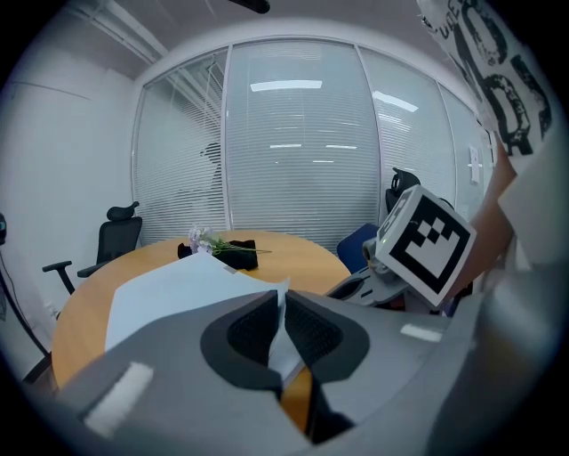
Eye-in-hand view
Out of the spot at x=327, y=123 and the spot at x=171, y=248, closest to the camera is the spot at x=171, y=248.
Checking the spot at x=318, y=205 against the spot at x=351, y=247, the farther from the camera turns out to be the spot at x=318, y=205.
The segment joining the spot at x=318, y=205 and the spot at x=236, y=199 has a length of 573 millimetres.
